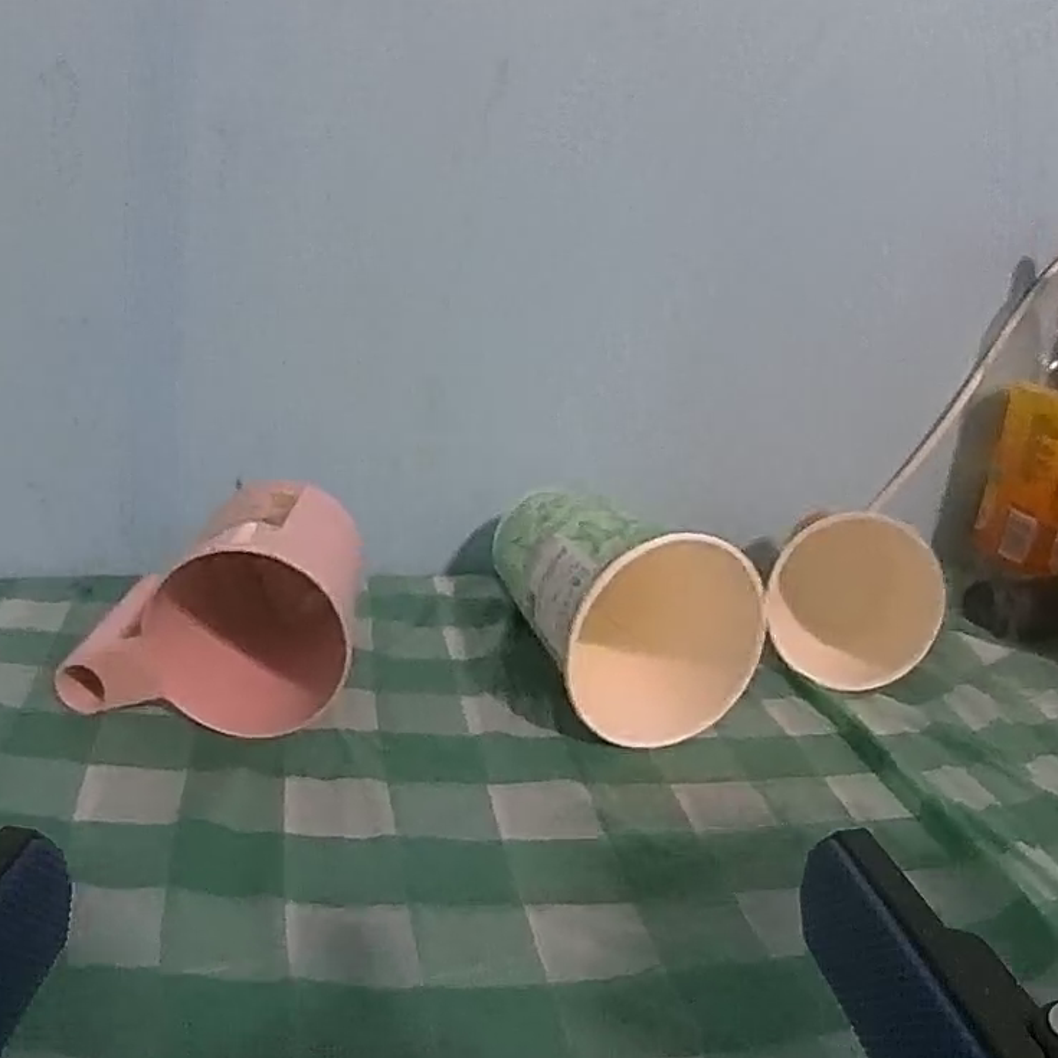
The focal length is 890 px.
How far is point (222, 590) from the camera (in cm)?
36.2
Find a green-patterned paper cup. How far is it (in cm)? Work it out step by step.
Position in the image: (648, 621)
Edge pixels: (548, 651), (731, 547)
Span in pixels = sqrt((731 - 548)^2 + (651 - 547)^2) = 210 px
Real span ≈ 8.1 cm
Depth = focal length * real span / span in pixels = 890 * 8.1 / 210 = 34.3 cm
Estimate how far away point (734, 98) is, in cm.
40.1
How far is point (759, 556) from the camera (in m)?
0.526
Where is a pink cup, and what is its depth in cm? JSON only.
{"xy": [239, 634], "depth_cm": 36.0}
